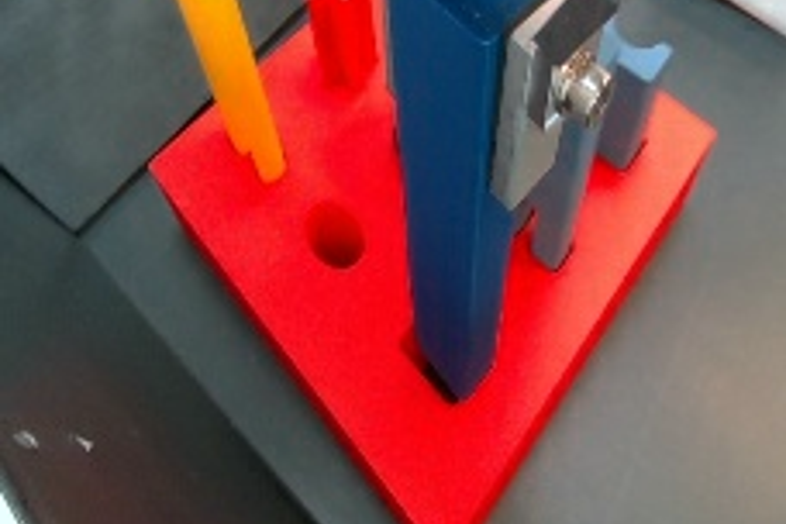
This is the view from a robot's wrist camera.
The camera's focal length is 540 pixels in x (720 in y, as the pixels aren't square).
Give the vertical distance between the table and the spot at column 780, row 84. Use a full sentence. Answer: Measured up from the table, the spot at column 780, row 84 is at 0.000 m.
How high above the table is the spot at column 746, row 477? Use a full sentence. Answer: Measured up from the table, the spot at column 746, row 477 is at 0.000 m.
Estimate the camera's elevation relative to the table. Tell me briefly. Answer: The camera is 0.282 m above the table.
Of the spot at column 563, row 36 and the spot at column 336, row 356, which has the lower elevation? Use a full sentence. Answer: Of the spot at column 563, row 36 and the spot at column 336, row 356, the spot at column 336, row 356 is lower.
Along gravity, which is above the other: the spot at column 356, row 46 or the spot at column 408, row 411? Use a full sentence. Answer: The one that's higher is the spot at column 356, row 46.
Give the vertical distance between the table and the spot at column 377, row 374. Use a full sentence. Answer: Measured up from the table, the spot at column 377, row 374 is at 0.049 m.
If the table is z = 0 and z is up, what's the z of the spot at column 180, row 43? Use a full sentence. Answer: Relative to the table, the height of the spot at column 180, row 43 is 0.030 m.
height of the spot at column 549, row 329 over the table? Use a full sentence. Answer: Relative to the table, the height of the spot at column 549, row 329 is 0.048 m.
